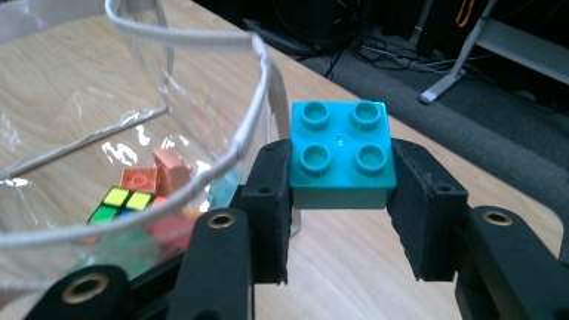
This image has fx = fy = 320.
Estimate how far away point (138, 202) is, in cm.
26.0
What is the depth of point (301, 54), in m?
1.77
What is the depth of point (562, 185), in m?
1.37
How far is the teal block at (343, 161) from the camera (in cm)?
9.1
